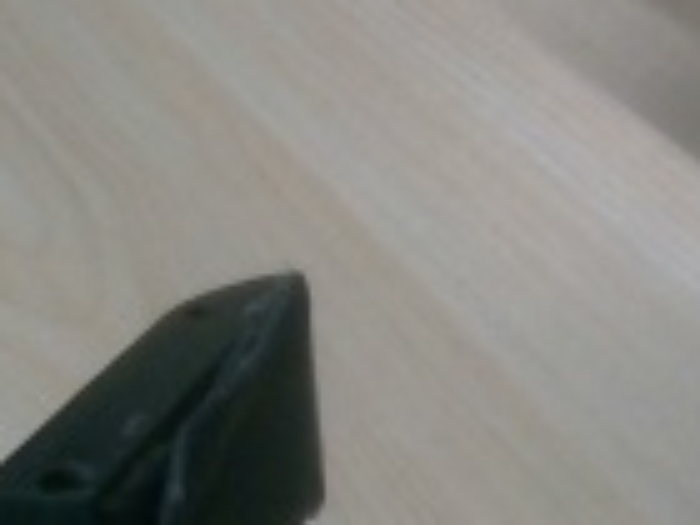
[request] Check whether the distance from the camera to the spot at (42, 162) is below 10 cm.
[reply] no
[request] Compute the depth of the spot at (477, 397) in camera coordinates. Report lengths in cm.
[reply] 18
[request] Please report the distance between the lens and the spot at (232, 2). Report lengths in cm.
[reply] 25
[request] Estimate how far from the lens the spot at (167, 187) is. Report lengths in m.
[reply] 0.23
